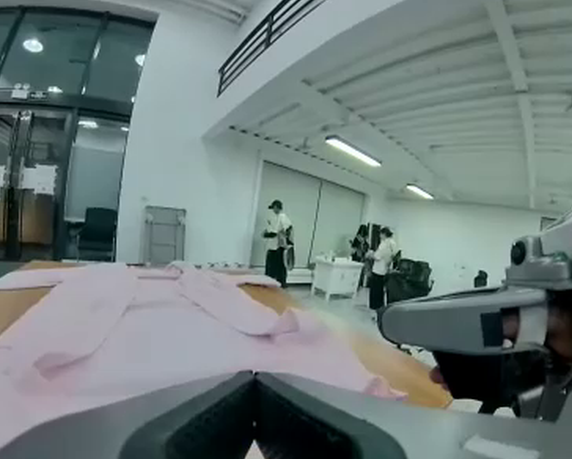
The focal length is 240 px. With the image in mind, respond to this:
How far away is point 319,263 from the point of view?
472.4 cm

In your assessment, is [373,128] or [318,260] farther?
[318,260]

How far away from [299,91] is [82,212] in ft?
11.753

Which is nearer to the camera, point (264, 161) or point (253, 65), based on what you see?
point (253, 65)

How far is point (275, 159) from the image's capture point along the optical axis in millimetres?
4666

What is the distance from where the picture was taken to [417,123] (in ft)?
9.275

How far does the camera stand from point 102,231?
2965 mm

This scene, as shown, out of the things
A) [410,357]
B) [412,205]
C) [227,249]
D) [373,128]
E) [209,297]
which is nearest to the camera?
[410,357]

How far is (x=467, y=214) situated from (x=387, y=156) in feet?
9.887

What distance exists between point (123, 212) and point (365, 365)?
377.3 centimetres

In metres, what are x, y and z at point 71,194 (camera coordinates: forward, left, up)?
(2.848, 3.315, 0.662)

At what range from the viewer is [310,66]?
185.2cm

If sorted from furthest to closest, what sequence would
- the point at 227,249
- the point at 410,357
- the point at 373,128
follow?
1. the point at 227,249
2. the point at 373,128
3. the point at 410,357

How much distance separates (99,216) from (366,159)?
420.7 centimetres

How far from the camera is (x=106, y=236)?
298.4cm

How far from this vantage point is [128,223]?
3.145 m

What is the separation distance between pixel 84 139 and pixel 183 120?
1660 mm

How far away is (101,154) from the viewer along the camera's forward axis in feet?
10.156

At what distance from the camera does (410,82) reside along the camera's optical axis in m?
2.100

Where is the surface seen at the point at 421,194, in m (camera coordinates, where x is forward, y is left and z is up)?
(5.058, -3.014, 0.821)

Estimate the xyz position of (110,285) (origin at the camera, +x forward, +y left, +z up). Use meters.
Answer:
(0.549, 0.493, -0.150)

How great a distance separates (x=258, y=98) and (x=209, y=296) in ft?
7.994

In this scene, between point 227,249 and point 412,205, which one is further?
point 412,205
